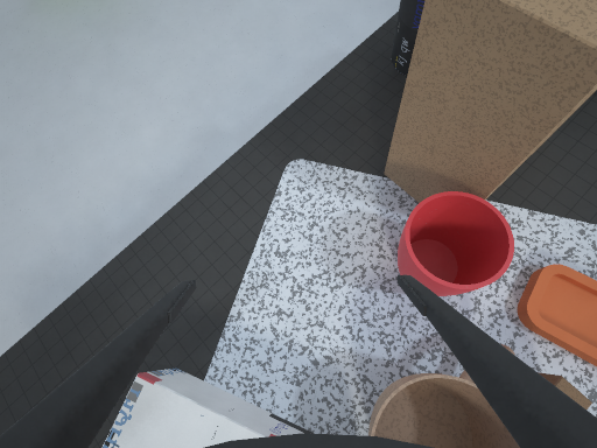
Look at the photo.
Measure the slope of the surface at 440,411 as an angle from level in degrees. 0 deg
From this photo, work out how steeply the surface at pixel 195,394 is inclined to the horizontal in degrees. 89 deg
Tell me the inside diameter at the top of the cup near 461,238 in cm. 6 centimetres
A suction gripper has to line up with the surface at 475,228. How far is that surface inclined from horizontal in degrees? 86 deg
